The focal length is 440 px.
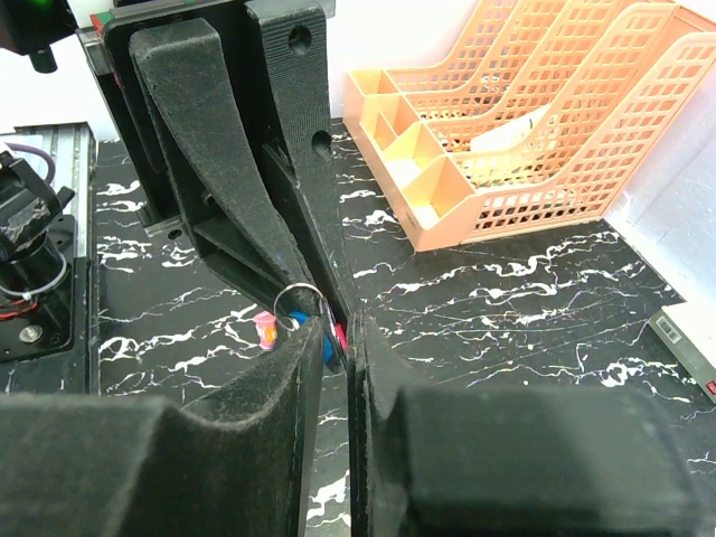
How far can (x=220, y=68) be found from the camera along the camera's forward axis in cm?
12.0

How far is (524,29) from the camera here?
0.656 metres

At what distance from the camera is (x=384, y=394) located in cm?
7.9

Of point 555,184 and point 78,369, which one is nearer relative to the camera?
point 78,369

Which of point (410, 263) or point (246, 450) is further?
point (410, 263)

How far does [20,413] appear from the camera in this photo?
3.3 centimetres

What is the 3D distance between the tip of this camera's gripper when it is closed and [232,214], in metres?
0.049

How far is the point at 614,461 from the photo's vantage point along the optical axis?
0.103ft

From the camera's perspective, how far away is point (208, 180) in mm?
132

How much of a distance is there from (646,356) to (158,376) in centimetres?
54.1

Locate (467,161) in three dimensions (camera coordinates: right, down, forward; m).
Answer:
(0.148, -0.151, 0.599)

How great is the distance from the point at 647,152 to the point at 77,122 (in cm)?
82.5

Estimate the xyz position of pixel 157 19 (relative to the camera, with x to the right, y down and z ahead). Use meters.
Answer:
(-0.053, -0.066, 0.114)

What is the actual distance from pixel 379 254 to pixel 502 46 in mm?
386

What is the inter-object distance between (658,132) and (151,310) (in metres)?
0.653

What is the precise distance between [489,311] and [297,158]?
43.2 centimetres

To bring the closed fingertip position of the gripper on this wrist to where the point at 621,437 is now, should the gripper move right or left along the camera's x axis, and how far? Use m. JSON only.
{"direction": "right", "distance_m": 0.028}

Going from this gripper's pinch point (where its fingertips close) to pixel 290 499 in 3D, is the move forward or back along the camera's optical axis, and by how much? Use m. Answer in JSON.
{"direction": "back", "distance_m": 0.073}

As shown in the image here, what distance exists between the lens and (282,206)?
0.154 meters

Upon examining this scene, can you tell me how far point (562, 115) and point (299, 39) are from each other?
22.24 inches

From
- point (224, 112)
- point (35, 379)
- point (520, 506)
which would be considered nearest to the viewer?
point (520, 506)

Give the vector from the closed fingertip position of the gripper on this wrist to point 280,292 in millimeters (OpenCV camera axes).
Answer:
(-22, -9, 18)

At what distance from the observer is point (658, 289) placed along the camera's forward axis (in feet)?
1.937

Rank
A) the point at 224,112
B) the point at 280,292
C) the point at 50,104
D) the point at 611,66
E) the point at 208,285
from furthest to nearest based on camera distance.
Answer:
the point at 50,104 > the point at 611,66 > the point at 208,285 > the point at 280,292 > the point at 224,112

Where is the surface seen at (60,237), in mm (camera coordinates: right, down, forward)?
(-352, -41, 515)

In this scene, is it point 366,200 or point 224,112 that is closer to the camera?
point 224,112

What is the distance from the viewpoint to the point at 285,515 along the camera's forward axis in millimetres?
74
